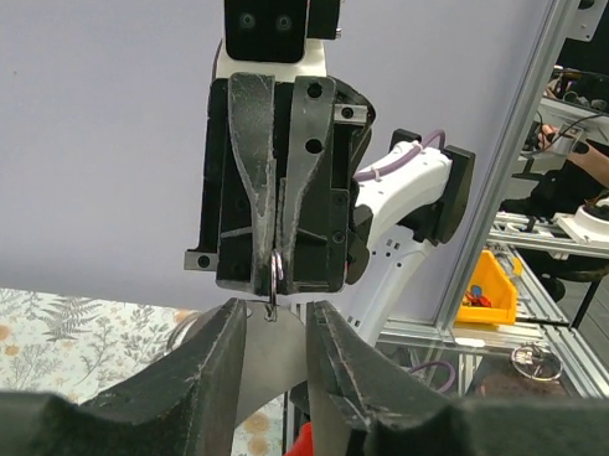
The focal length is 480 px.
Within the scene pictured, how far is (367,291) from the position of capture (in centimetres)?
58.4

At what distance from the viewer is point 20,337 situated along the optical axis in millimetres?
750

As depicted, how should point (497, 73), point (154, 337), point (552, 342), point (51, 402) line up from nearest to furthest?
point (51, 402), point (497, 73), point (154, 337), point (552, 342)

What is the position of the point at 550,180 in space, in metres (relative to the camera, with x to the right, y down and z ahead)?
(0.806, -0.156, 1.616)

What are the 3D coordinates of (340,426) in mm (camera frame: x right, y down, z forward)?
(5, 28, 67)

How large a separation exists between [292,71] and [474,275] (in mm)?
931

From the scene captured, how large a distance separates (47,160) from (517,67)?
764mm

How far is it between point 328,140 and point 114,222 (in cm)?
72.6

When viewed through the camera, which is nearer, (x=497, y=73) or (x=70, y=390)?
(x=70, y=390)

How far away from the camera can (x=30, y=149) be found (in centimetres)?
78.7

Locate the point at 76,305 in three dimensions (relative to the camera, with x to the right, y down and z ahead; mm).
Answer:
(-410, 139, 841)

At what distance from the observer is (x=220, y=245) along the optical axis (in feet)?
0.72

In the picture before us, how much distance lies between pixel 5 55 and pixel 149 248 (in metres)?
0.38

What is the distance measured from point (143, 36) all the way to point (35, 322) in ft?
1.64

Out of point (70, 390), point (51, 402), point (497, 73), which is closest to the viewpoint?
point (51, 402)

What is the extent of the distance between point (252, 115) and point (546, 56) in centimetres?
64.3

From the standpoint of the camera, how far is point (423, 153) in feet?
1.72

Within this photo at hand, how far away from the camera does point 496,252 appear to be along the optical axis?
126.1 cm

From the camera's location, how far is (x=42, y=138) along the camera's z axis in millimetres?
779

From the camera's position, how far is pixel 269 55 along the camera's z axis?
254 mm

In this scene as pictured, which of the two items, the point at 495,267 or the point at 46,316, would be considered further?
the point at 495,267

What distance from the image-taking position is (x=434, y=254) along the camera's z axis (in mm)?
882

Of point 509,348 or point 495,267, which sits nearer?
point 509,348
